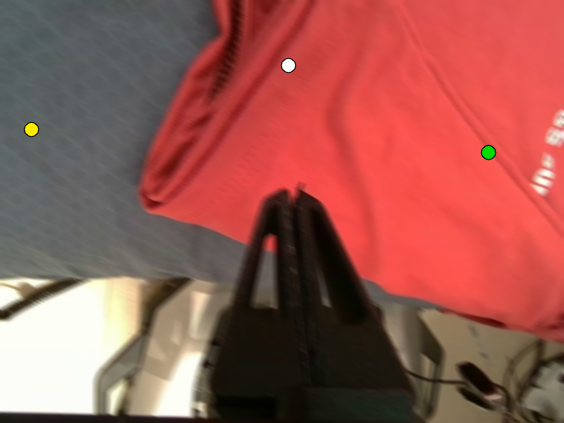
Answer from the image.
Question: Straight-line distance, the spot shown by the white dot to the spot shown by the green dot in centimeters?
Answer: 13.1 cm.

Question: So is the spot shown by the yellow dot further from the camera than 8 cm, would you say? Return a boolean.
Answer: True

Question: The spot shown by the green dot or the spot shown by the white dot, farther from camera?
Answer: The spot shown by the green dot.

